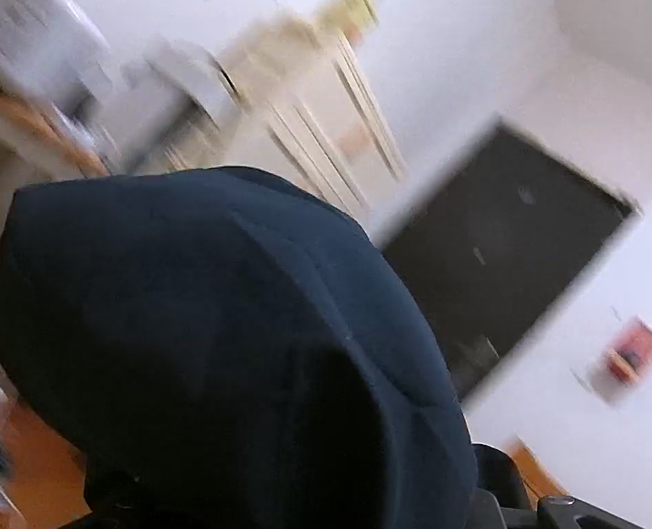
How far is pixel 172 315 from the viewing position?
7.4 centimetres

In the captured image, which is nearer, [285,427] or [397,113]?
[285,427]

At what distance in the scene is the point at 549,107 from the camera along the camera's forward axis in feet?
7.87

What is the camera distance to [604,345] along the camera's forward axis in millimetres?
1757

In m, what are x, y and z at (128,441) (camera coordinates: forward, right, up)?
(0.074, -0.032, -0.027)

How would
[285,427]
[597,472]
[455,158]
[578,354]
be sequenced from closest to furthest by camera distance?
[285,427] < [597,472] < [578,354] < [455,158]

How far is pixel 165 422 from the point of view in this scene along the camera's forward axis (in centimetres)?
7.2

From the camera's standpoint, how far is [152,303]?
74mm

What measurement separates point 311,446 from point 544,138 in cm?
257.5

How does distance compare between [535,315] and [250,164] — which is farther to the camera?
[535,315]

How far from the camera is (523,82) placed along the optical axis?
253.1 centimetres

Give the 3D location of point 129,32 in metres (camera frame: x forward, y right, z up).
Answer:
(1.239, -0.532, 0.654)

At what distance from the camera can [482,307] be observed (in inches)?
80.85

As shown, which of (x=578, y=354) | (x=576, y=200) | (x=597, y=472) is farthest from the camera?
(x=576, y=200)

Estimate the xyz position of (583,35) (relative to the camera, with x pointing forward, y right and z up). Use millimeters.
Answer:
(2352, 1345, 1306)

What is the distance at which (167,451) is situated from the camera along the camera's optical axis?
0.239 ft

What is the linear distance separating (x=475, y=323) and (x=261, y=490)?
2.07 m

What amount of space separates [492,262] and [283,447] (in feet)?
7.18

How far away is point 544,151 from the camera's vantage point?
2.29 m

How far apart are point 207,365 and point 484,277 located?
215.6 centimetres

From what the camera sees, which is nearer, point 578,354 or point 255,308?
point 255,308

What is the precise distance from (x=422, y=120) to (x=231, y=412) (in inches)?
91.87

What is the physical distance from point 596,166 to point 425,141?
814 millimetres
